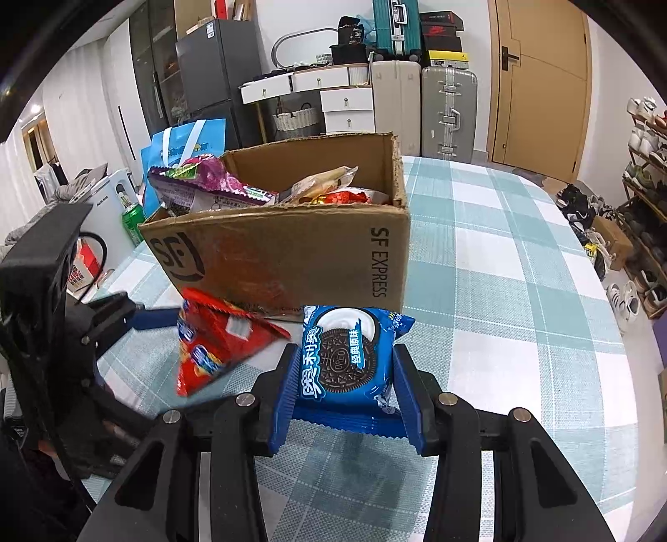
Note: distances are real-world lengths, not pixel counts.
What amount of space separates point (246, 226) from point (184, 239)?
6.4cm

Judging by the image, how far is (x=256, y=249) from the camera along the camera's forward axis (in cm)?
16.0

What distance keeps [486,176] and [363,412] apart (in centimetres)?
52.6

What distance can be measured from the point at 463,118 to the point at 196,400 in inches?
76.75

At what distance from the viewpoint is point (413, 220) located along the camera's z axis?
325mm

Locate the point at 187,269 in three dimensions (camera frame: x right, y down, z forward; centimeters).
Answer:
(-13.8, -1.6, 19.1)

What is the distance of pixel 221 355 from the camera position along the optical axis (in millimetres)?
160

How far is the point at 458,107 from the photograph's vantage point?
128.6 centimetres

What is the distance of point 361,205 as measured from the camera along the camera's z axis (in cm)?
12.9

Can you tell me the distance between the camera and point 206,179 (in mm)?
160

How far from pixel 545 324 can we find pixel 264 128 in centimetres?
262.9

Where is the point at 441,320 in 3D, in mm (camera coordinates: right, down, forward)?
(83, 28, 211)

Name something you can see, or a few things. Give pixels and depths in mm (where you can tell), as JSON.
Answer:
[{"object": "shoe rack", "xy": [642, 209]}, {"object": "blue Oreo pack", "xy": [346, 355], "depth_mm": 108}, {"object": "blue cartoon bag", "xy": [188, 146], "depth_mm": 515}, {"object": "teal plaid cloth", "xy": [500, 271], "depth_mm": 246}, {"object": "box", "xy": [292, 250], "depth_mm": 156}, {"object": "red bag", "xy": [213, 346], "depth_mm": 159}]

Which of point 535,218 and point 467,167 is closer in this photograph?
point 535,218

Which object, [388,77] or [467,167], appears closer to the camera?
[467,167]

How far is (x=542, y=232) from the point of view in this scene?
0.293 m

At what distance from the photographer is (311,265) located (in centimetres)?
16.4

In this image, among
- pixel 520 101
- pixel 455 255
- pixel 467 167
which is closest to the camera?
pixel 455 255
